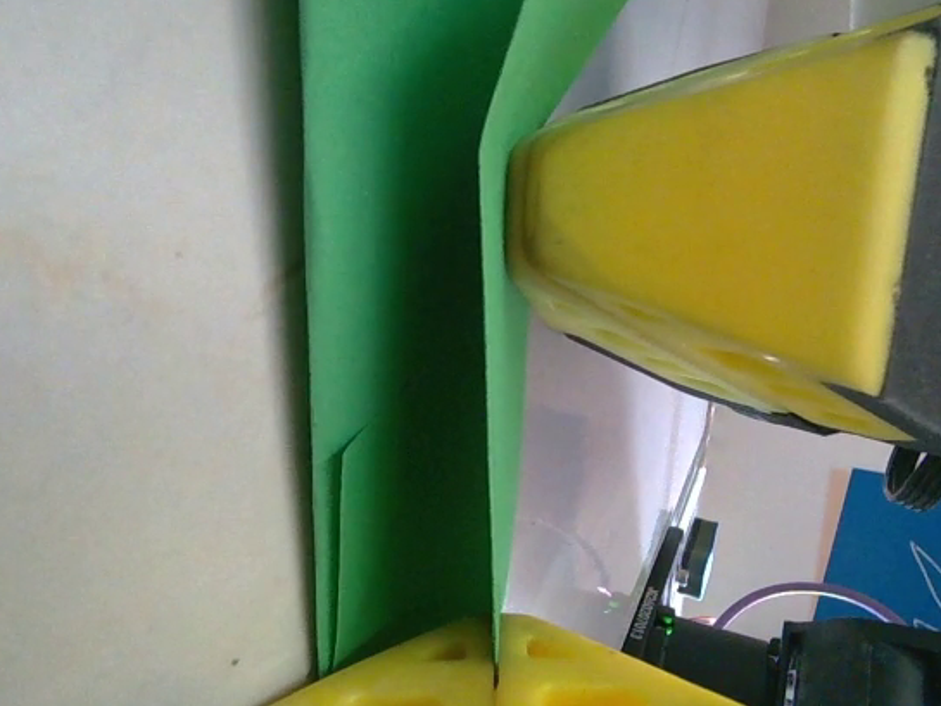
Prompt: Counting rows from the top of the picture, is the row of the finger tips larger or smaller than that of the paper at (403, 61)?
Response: Larger

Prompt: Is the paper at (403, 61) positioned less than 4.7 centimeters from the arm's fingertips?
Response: No

